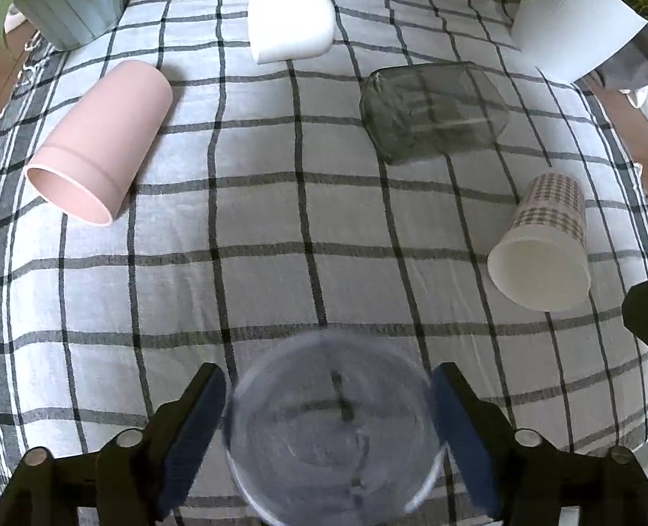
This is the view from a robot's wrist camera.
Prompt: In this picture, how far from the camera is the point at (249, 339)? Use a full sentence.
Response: The point at (249, 339) lies at roughly 0.205 meters from the camera.

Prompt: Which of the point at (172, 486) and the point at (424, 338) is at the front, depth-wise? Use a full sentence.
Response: Checking the point at (172, 486) against the point at (424, 338), the one with less depth is the point at (172, 486).

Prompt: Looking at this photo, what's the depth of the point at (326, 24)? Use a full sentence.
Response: Relative to the camera, the point at (326, 24) sits at a depth of 0.234 meters.

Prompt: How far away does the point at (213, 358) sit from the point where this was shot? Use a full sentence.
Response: The camera is separated from the point at (213, 358) by 0.200 meters.

